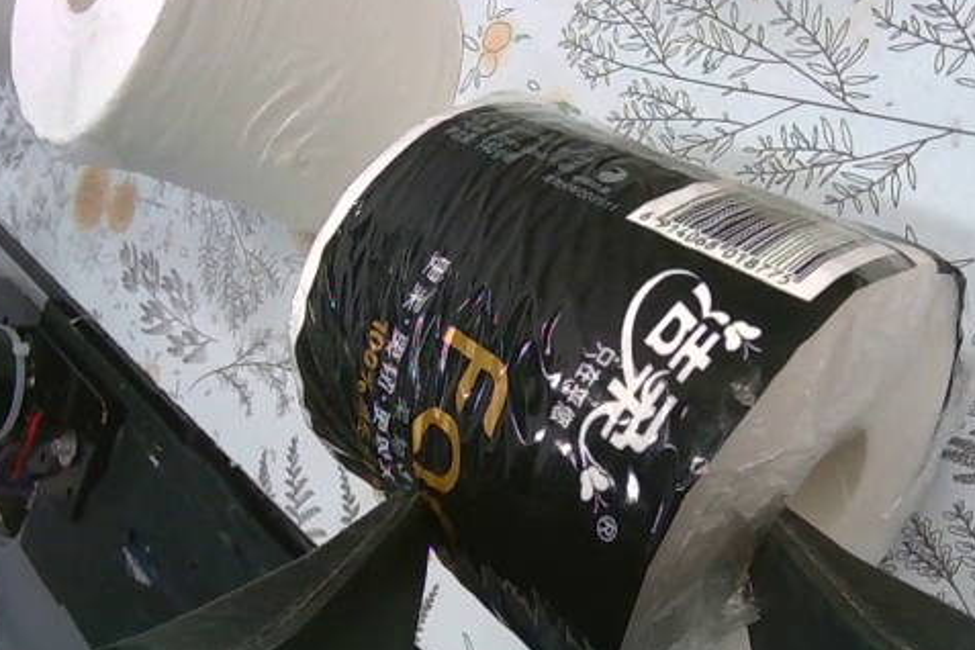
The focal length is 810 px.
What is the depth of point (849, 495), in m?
0.150
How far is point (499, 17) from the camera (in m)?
0.278
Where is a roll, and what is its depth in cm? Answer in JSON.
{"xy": [234, 54], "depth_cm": 22.5}
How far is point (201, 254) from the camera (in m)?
0.371
